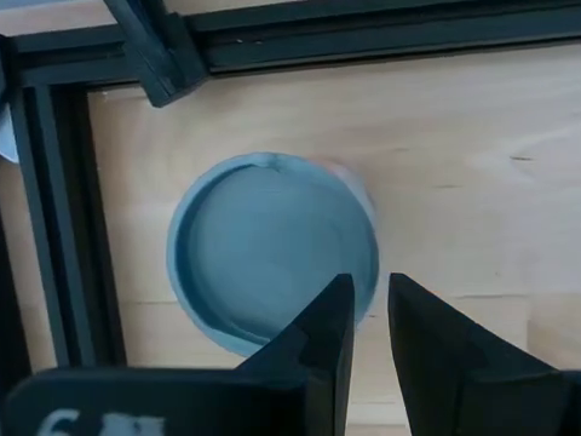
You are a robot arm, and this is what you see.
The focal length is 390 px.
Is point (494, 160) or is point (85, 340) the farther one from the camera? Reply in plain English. Point (85, 340), by depth.
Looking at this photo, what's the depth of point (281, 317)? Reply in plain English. The depth is 12.5 cm.
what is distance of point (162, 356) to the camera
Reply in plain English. Its depth is about 19.7 cm.
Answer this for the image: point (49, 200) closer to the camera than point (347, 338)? No
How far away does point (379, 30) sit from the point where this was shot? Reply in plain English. Looks like 14.5 cm.
